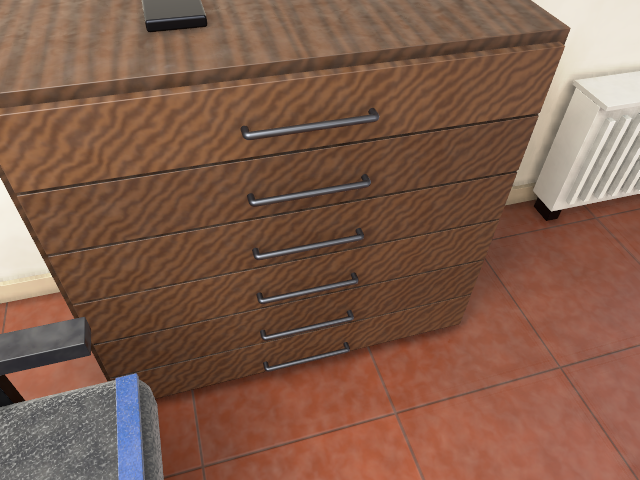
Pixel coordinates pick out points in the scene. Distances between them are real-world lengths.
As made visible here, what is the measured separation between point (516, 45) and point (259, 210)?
2.138 feet

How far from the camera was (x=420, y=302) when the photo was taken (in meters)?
1.648

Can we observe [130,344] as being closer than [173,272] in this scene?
No

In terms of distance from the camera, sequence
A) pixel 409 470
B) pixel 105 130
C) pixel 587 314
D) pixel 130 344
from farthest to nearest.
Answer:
pixel 587 314
pixel 409 470
pixel 130 344
pixel 105 130

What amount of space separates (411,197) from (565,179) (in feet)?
3.583

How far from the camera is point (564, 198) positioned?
215.6 centimetres

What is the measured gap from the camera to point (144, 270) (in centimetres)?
120.4

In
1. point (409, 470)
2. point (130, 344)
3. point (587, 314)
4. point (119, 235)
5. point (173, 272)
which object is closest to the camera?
point (119, 235)

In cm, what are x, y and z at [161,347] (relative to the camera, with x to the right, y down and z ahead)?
(-43.4, 29.4, 142.5)

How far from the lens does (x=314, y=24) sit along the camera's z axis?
3.538 ft

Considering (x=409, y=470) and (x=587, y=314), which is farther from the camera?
(x=587, y=314)

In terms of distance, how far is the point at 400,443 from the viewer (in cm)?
156.6

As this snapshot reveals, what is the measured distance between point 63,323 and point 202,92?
1.580 ft

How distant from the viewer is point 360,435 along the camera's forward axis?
1.580m

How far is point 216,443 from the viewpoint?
61.06 inches

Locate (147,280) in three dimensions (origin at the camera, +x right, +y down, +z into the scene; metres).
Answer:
(-0.407, 0.096, 1.229)

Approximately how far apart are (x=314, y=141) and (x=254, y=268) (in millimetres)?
390

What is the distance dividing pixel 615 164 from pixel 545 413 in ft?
3.425

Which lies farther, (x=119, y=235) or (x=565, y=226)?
(x=565, y=226)

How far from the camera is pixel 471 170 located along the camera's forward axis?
128.6 centimetres

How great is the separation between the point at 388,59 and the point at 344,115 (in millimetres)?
137

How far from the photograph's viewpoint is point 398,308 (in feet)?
5.364

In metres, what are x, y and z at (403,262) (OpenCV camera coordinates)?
(0.236, 0.064, 1.472)
